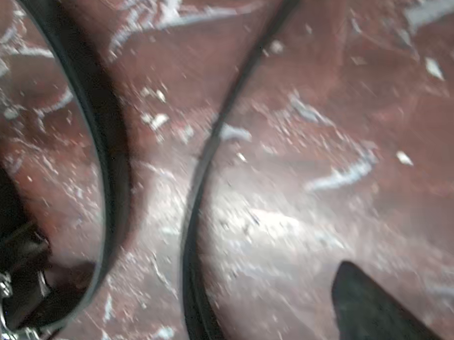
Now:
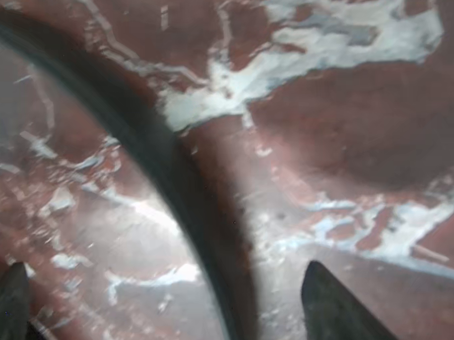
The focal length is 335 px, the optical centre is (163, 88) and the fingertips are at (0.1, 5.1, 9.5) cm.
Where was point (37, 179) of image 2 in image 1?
out of view
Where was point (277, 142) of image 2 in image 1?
out of view
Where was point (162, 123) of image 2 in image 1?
out of view
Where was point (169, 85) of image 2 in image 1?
out of view
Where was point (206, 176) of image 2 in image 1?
[69, 13]
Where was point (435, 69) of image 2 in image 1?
out of view
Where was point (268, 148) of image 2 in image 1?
out of view
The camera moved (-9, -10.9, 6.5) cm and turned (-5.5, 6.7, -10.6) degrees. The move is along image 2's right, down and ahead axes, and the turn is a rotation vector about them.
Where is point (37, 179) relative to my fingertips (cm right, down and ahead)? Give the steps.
In image 1: out of view, so can't triangulate
Depth by eye ≈ 16.1 cm
Right of the camera ≈ -6.0 cm
Down from the camera ≈ 4.1 cm
From the fingertips = (right, down, depth) - fingertips = (-6.0, 4.1, 16.1) - (0.1, 5.1, 9.5) = (-6.1, -1.0, 6.6) cm
Between the fingers? no
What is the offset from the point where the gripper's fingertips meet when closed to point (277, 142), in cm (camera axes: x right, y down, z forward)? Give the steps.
In image 1: out of view, so can't triangulate
Depth by eye ≈ 12.3 cm
Right of the camera ≈ 4.2 cm
Down from the camera ≈ 1.8 cm
From the fingertips = (right, down, depth) - fingertips = (4.2, 1.8, 12.3) - (0.1, 5.1, 9.5) = (4.1, -3.3, 2.8) cm
Between the fingers? no
